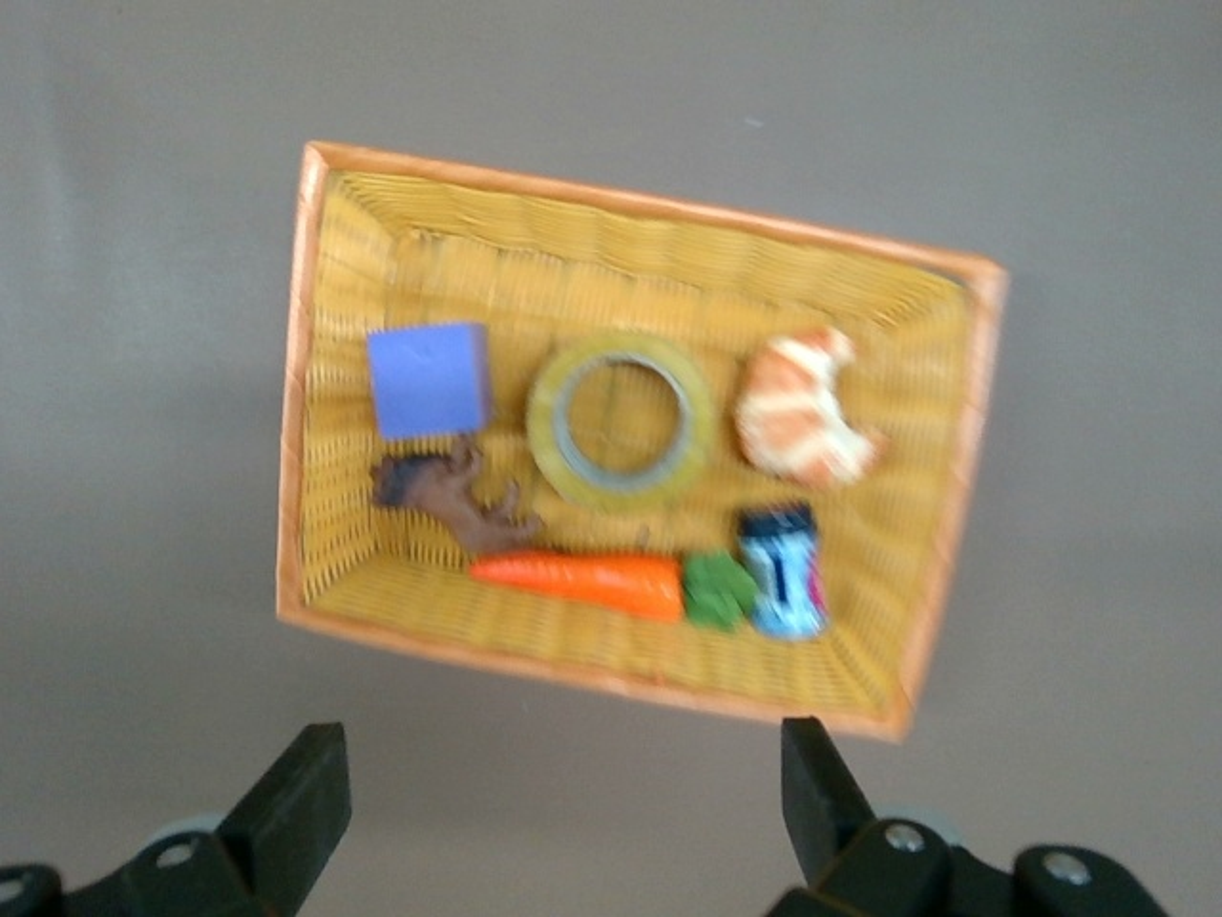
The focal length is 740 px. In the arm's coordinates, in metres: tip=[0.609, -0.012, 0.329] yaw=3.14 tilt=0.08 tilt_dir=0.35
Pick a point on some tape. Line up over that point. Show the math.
Tape: at (583, 482)
Where the gripper would land: (629, 491)
Gap right in the image ≈ -0.028 m
Gap up in the image ≈ 0.006 m
Image right, in the arm's axes = (cos(yaw), sin(yaw)) = (cos(3.14), sin(3.14)) = (-1.000, 0.002)
Image up, in the arm's axes = (-sin(yaw), cos(yaw)) = (-0.002, -1.000)
Move = gap right × image right + gap up × image up = -0.028 × (-1.000, 0.002) + 0.006 × (-0.002, -1.000) = (0.028, -0.006) m
New position = tip + move = (0.609, -0.012) + (0.028, -0.006) = (0.637, -0.018) m
Length of the move = √(0.028² + (-0.006)²) = 0.029 m
Lined up before the move (within 0.02 m)? 0.029 ≥ 0.02, so no
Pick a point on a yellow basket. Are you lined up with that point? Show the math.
Yellow basket: at (409, 239)
Where the gripper would land: (629, 491)
Gap right in the image ≈ -0.133 m
Gap up in the image ≈ 0.154 m
Image right, in the arm's axes = (cos(yaw), sin(yaw)) = (cos(3.14), sin(3.14)) = (-1.000, 0.002)
Image up, in the arm's axes = (-sin(yaw), cos(yaw)) = (-0.002, -1.000)
Move = gap right × image right + gap up × image up = -0.133 × (-1.000, 0.002) + 0.154 × (-0.002, -1.000) = (0.133, -0.154) m
New position = tip + move = (0.609, -0.012) + (0.133, -0.154) = (0.742, -0.166) m
Length of the move = √(0.133² + (-0.154)²) = 0.203 m
Lined up (within 0.02 m)? 0.203 ≥ 0.02, so no
